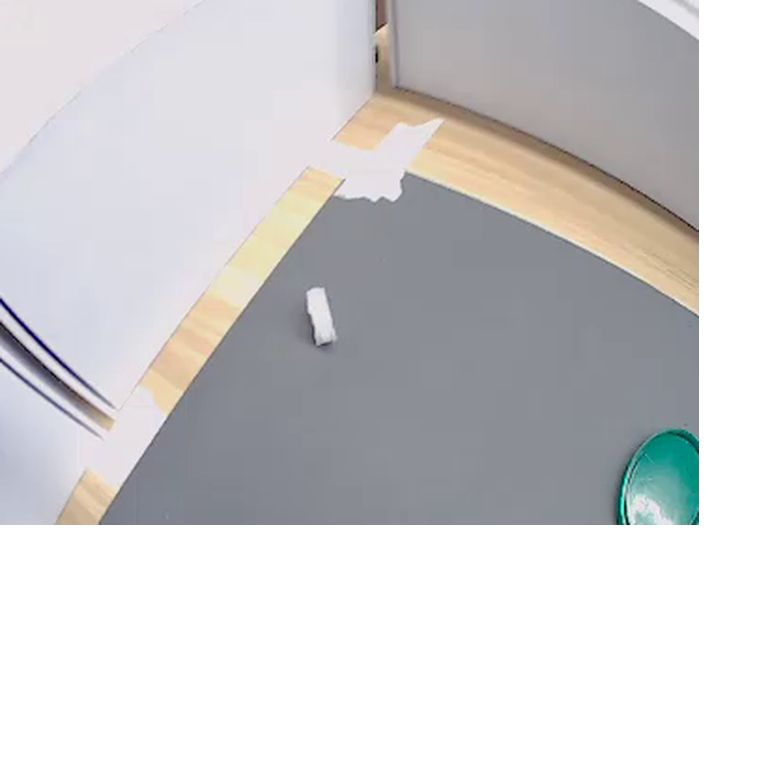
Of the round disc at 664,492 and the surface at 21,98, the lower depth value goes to the surface at 21,98.
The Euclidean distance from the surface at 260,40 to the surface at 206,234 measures five inches.
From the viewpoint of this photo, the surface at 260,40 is eleven inches away.
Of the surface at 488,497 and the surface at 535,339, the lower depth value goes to the surface at 488,497.
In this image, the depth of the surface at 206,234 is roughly twelve inches.
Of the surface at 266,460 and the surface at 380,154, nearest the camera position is the surface at 266,460.
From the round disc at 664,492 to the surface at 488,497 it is five inches.
